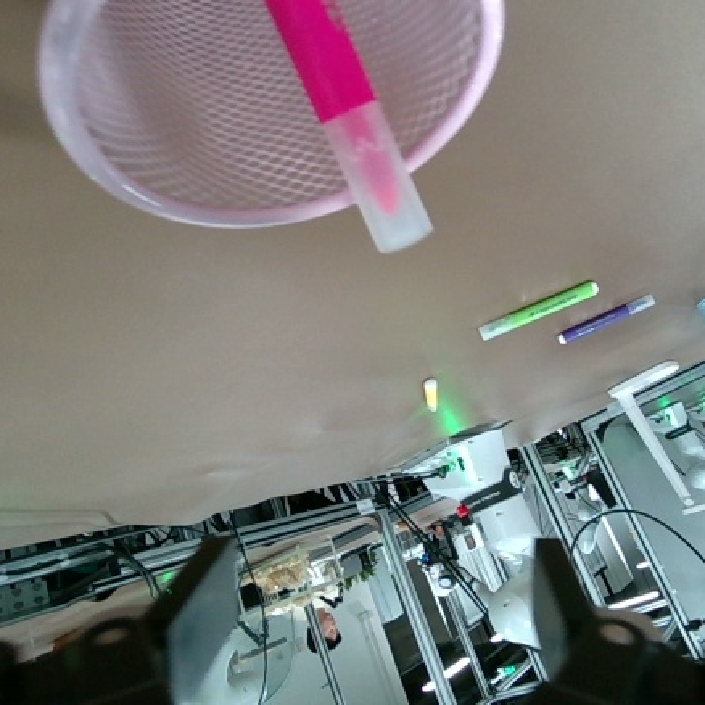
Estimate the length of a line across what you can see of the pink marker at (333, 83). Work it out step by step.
Real span ≈ 1.4 cm
Opposite edges: (308, 95), (364, 70)
Span in the image = √((364 − 308)² + (95 − 70)²) = 61 px
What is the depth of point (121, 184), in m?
0.134
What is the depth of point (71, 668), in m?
0.102
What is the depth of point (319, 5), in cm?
13.4
